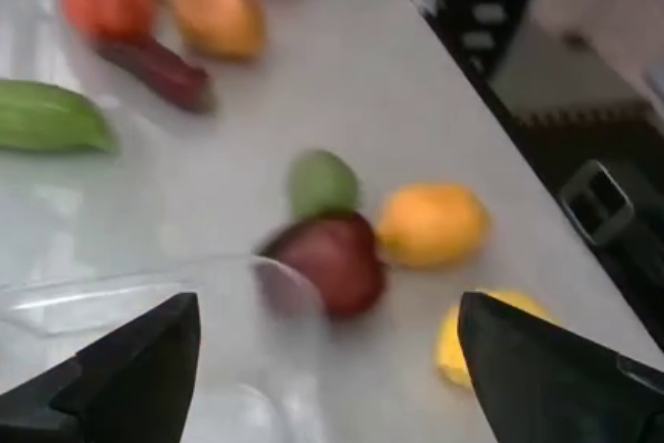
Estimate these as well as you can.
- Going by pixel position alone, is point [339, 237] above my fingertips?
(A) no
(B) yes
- (B)
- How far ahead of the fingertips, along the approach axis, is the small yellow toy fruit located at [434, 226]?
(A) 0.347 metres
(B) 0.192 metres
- (B)
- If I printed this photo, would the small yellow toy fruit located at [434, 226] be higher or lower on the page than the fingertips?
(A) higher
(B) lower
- (A)
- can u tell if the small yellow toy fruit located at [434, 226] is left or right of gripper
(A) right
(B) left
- (A)
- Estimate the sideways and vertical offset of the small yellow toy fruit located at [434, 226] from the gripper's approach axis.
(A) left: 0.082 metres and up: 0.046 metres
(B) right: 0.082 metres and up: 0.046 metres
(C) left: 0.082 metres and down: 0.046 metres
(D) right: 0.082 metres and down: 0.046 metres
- (D)
